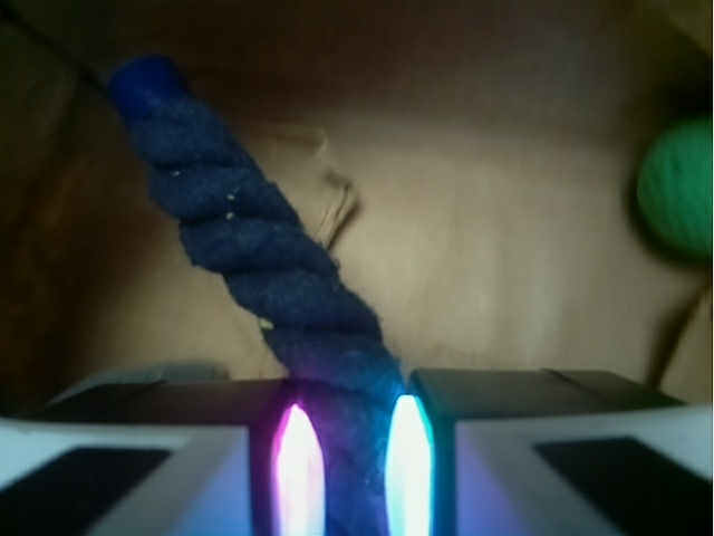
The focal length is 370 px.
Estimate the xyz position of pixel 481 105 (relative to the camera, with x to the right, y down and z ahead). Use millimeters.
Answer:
(43, -51, 109)

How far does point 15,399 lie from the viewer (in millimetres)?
112

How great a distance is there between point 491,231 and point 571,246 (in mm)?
24

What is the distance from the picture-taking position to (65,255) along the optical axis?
4.59 inches

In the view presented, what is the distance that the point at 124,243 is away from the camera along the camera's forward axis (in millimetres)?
116

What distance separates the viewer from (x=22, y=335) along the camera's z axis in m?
0.12

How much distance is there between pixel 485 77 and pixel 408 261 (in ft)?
0.20

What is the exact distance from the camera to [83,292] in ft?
0.38

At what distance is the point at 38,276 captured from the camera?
0.12 meters

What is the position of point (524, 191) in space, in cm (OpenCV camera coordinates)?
(5.6, -2.5, 10.8)

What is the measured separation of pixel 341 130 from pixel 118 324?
3.66 inches

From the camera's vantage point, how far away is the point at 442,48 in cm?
10.4

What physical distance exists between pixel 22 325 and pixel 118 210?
0.05 m

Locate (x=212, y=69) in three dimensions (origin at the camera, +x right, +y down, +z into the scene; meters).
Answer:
(-0.040, -0.064, 0.113)

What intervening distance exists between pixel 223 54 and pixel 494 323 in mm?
114

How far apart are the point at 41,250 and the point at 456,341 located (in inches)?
5.36

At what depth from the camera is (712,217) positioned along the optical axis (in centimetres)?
8.8

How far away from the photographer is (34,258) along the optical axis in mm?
116
